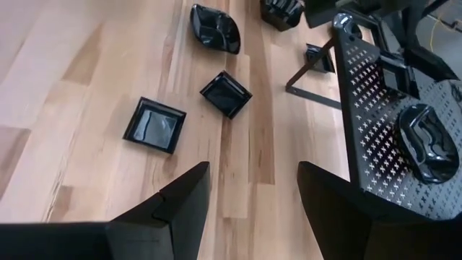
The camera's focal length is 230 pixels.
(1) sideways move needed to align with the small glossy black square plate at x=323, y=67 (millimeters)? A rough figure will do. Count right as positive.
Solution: 167
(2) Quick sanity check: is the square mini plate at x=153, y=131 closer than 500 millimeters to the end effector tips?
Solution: Yes
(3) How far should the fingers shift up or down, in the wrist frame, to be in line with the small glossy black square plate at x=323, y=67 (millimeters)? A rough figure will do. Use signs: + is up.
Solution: 8
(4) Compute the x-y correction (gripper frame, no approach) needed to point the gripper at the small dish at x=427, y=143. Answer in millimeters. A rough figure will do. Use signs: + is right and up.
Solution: (197, -45)
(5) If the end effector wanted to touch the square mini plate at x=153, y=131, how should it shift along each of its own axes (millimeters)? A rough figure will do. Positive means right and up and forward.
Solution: (-115, -50, 182)
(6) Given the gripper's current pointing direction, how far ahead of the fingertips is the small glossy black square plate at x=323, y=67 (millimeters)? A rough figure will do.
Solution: 395
